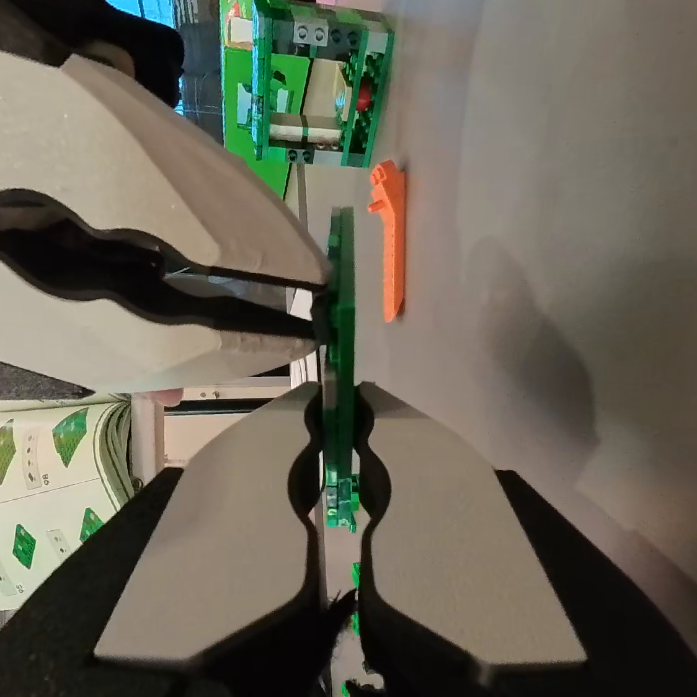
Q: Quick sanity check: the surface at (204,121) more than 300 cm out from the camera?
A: Yes
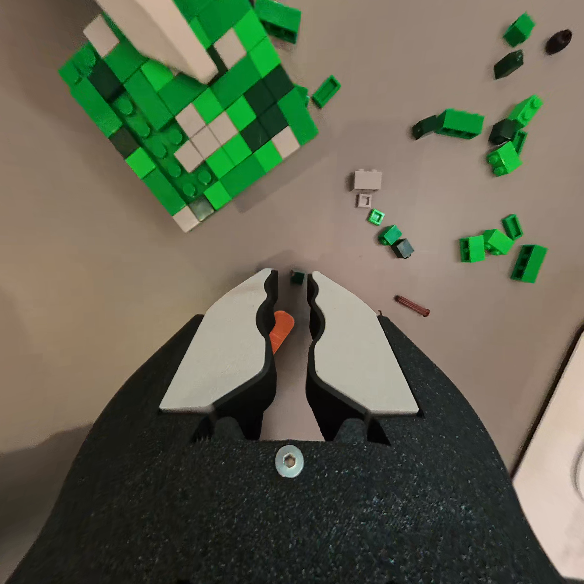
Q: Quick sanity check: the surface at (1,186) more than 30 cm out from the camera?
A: No
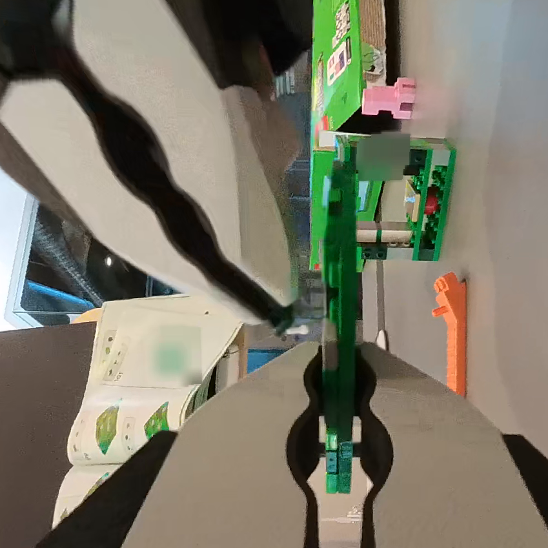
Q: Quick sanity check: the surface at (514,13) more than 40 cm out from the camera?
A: No
